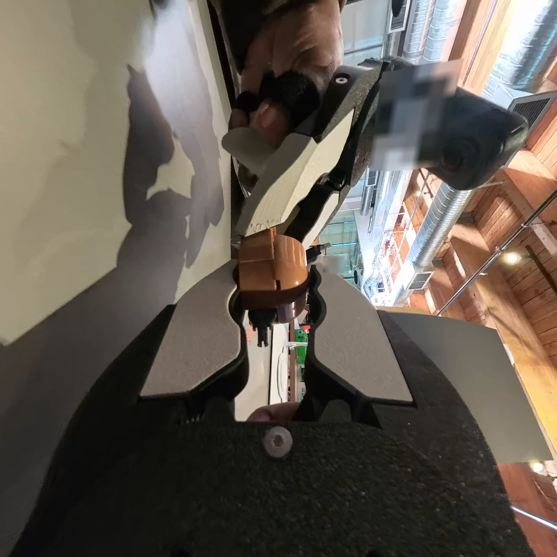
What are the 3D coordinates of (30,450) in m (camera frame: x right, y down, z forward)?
(-0.084, 0.058, 0.079)

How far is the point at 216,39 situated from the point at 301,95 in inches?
10.12

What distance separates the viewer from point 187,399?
62mm

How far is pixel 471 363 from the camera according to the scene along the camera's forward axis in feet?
1.782

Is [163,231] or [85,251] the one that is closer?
[85,251]

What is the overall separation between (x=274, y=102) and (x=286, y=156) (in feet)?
0.117

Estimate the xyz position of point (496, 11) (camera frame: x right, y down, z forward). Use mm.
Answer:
(2621, -3210, 2809)

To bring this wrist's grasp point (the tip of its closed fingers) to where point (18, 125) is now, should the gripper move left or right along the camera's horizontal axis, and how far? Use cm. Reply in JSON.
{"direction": "left", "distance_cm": 9.2}

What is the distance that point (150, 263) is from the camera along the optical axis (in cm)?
14.2

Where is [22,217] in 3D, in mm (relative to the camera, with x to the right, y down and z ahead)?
(-90, -21, 82)

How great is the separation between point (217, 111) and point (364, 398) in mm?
310

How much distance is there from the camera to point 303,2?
5.69 inches

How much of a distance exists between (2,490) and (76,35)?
0.179 meters

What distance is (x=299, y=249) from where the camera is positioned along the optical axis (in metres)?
0.119

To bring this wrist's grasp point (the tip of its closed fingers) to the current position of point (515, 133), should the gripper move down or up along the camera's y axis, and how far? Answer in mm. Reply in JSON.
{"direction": "up", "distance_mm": 72}

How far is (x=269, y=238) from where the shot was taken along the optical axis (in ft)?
0.378

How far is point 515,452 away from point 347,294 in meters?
0.655

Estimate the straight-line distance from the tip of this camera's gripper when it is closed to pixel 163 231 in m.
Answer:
0.081

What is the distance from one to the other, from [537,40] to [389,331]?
3.044 metres

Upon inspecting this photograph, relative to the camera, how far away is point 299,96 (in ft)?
0.400

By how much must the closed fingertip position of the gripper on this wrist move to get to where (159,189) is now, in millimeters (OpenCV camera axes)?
(-78, -51, 10)

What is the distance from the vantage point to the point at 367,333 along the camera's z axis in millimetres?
83

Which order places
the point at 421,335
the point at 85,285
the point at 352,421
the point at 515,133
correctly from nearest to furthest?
the point at 352,421
the point at 85,285
the point at 515,133
the point at 421,335

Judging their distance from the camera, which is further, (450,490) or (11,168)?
(11,168)

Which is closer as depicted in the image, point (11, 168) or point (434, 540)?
point (434, 540)

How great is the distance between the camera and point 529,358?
272.0 centimetres

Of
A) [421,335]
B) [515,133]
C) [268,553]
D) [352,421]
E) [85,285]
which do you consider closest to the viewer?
[268,553]
